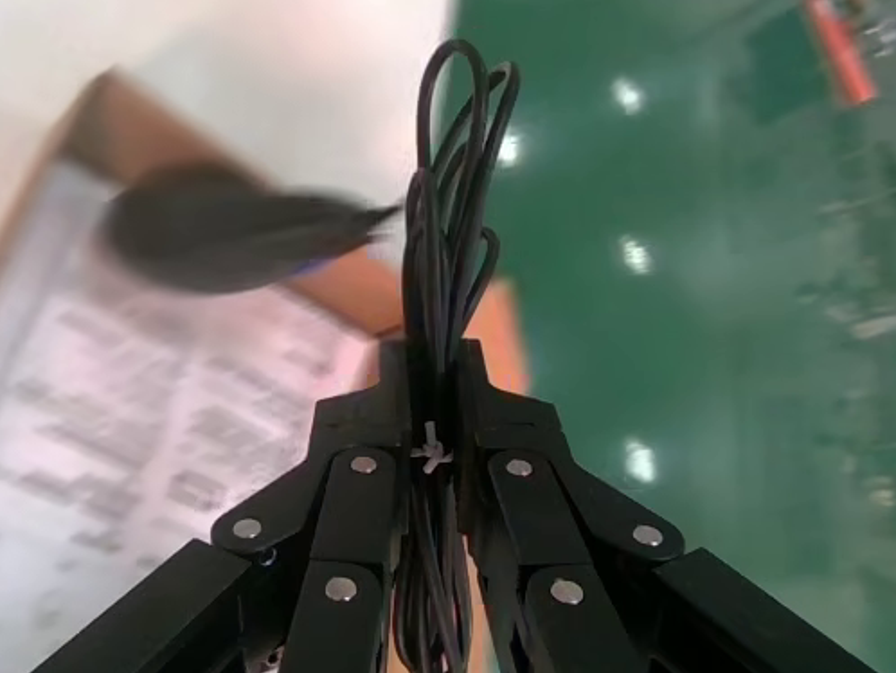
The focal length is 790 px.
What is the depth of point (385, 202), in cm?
41.4
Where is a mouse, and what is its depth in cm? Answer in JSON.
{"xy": [222, 229], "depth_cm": 28.7}
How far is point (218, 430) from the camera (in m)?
0.315
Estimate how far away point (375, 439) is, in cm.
12.0
